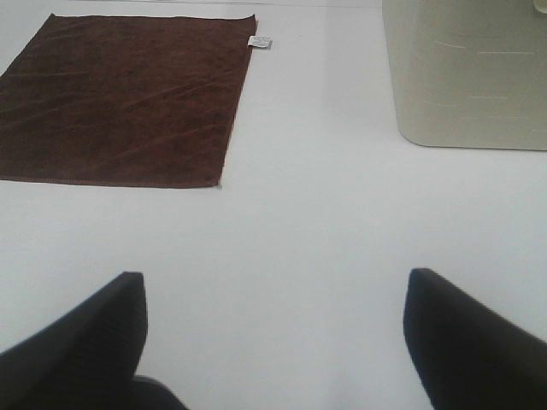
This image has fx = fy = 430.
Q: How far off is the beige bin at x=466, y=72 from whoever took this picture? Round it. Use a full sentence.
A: Seen from the camera, the beige bin at x=466, y=72 lies at a depth of 39 cm.
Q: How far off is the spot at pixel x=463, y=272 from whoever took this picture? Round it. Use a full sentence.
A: Seen from the camera, the spot at pixel x=463, y=272 lies at a depth of 39 cm.
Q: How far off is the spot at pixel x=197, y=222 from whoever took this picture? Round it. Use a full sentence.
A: Seen from the camera, the spot at pixel x=197, y=222 lies at a depth of 43 cm.
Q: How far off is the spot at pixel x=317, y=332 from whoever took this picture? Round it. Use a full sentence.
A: Seen from the camera, the spot at pixel x=317, y=332 lies at a depth of 36 cm.
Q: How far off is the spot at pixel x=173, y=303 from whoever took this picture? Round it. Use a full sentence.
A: Seen from the camera, the spot at pixel x=173, y=303 lies at a depth of 38 cm.
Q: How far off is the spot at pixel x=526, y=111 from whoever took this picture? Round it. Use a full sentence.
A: Seen from the camera, the spot at pixel x=526, y=111 lies at a depth of 42 cm.
